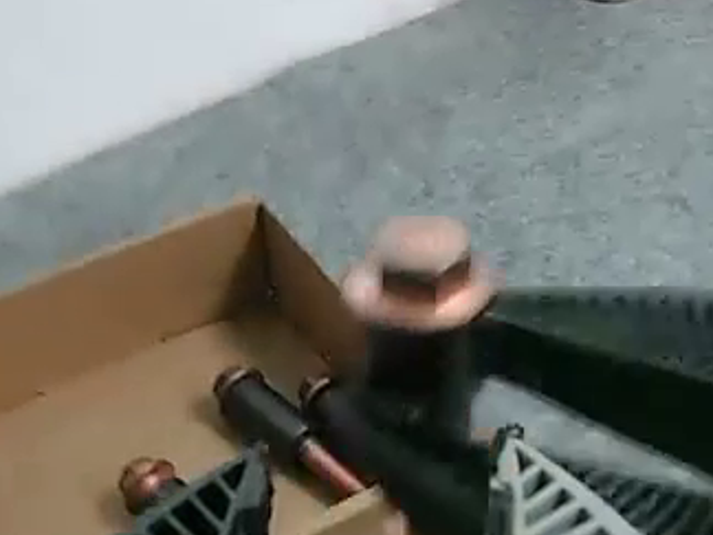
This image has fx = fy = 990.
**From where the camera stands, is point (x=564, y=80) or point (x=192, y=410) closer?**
Point (x=192, y=410) is closer.

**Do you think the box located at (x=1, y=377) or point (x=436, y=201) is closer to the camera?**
The closer one is the box located at (x=1, y=377).

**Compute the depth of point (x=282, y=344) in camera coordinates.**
I'd estimate 0.392 m.

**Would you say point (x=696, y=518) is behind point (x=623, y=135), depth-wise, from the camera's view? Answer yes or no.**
No.

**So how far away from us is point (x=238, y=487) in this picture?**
It's roughly 0.127 m from the lens.

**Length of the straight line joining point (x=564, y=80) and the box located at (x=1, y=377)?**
0.329 m

